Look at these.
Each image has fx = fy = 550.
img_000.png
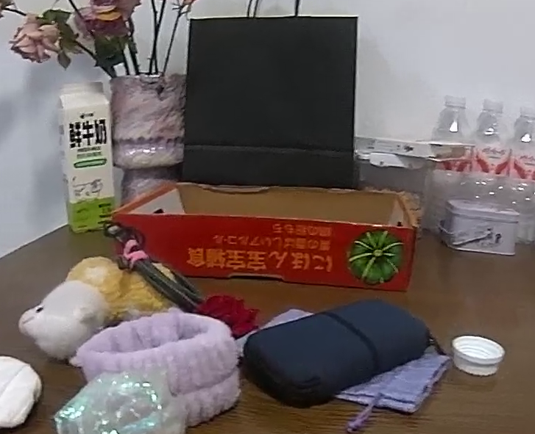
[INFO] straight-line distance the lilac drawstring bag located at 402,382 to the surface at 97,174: 615 mm
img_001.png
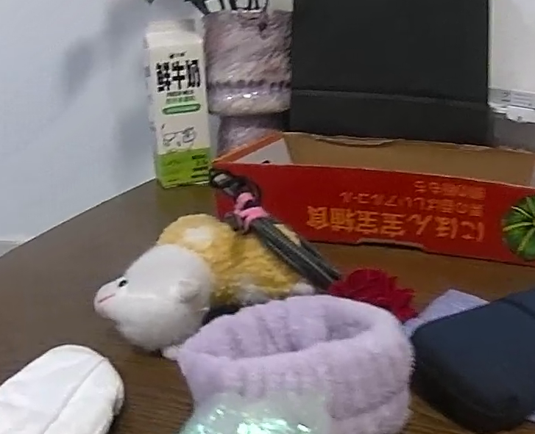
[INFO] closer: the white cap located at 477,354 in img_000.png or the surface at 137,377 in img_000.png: The surface at 137,377 in img_000.png
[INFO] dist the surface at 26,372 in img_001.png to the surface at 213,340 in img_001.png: 121 mm
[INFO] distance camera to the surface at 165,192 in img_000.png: 758 mm
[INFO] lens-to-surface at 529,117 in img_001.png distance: 615 mm
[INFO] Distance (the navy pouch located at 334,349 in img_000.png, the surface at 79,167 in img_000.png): 584 mm
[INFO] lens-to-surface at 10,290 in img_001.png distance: 422 mm
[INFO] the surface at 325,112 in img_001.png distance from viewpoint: 706 mm
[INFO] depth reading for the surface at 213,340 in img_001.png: 221 mm
